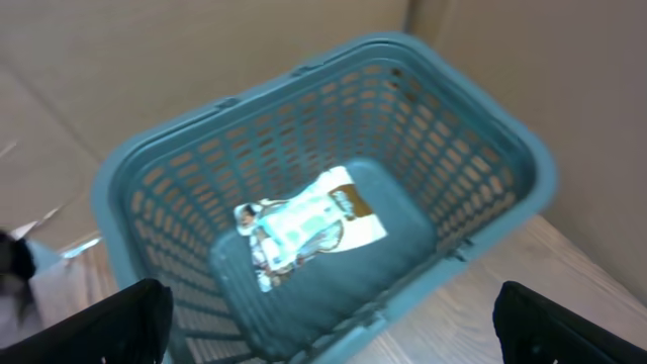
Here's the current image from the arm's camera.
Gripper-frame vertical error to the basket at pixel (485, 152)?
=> Down: 7.4 cm
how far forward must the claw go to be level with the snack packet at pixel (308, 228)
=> 36.0 cm
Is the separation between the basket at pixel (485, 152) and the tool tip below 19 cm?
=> No
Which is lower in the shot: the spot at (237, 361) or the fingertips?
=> The spot at (237, 361)
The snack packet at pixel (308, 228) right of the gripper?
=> No
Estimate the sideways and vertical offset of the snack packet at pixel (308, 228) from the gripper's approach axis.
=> Left: 2.4 cm and down: 21.7 cm
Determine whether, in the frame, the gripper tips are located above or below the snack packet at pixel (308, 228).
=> Below
